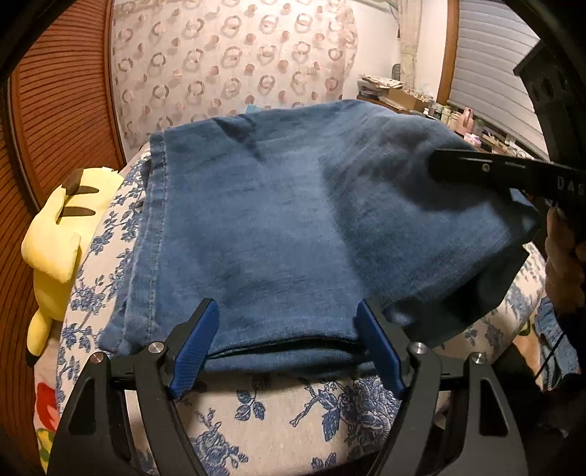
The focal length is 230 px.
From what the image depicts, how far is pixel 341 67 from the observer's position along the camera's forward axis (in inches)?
60.98

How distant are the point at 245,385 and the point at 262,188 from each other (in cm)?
14.3

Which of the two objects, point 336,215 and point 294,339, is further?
point 336,215

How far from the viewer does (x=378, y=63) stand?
1580mm

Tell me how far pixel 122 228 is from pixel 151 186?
5.6 centimetres

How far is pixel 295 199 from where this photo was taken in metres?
0.174

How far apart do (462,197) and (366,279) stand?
0.240 ft

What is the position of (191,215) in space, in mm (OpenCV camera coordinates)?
(-70, -22, 155)

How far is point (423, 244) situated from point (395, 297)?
0.032 metres

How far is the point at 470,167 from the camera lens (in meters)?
0.089

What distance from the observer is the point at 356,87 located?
175.5 centimetres

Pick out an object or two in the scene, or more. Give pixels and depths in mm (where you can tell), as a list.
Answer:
- patterned curtain (227,66): 1379 mm
- yellow plush toy (62,227)

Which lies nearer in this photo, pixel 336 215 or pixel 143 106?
pixel 336 215

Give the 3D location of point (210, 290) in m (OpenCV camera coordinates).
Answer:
(-0.043, 0.025, 0.121)

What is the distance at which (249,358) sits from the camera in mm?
95

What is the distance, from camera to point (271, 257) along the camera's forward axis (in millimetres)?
135

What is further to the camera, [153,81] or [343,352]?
[153,81]

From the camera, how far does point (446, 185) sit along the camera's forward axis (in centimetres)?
10.1
